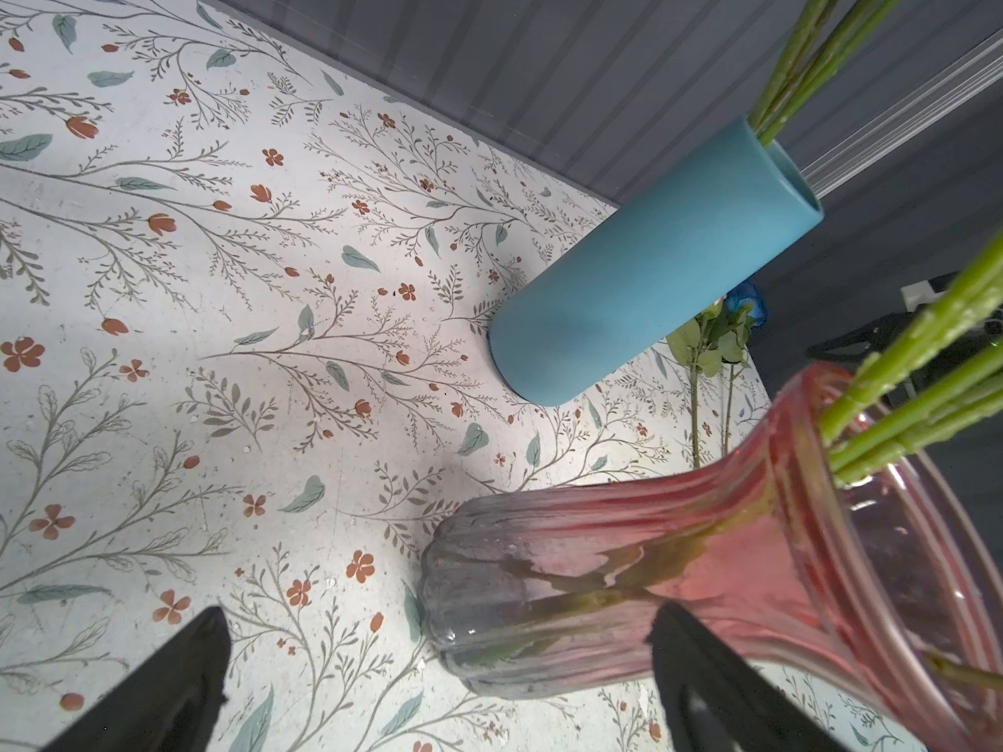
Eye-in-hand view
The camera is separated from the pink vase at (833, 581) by 10 cm.
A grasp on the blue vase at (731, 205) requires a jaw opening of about 8 cm.
